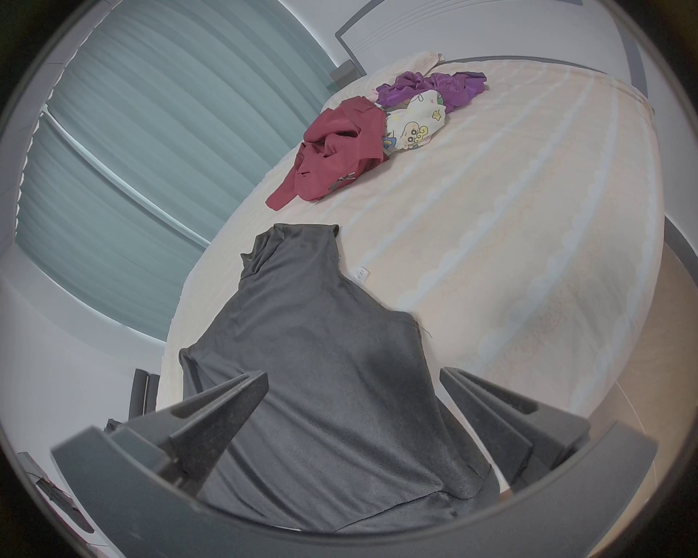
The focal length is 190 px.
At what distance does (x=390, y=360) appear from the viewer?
0.14 metres

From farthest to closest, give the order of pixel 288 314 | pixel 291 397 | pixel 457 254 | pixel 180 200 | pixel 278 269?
pixel 180 200
pixel 278 269
pixel 288 314
pixel 291 397
pixel 457 254

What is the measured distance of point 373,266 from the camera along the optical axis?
0.21m

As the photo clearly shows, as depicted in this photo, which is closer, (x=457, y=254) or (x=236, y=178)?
(x=457, y=254)

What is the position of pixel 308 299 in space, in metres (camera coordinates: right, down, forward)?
(-0.051, 0.025, 0.238)

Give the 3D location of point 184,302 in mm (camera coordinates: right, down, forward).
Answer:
(-918, 131, 846)

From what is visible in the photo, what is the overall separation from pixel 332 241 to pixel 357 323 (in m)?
0.13

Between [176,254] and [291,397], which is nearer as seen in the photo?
[291,397]

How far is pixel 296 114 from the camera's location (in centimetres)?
112.0

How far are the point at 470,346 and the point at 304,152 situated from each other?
43.7cm

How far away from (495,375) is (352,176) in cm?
32.0

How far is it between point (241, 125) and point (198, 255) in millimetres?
1157

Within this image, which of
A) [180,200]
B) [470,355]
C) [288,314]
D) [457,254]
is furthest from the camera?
[180,200]

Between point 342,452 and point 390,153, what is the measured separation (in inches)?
16.41

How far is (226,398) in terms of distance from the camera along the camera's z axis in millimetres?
58

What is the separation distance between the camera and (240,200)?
1344 mm

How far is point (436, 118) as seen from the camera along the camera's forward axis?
24.2 centimetres

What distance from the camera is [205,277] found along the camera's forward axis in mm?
718

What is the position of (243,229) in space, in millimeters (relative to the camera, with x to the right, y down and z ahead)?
(-409, -193, 663)

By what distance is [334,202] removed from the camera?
12.75 inches

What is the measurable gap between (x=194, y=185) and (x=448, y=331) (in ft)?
5.78

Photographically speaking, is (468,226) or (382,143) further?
(382,143)

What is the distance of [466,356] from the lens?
0.12 meters
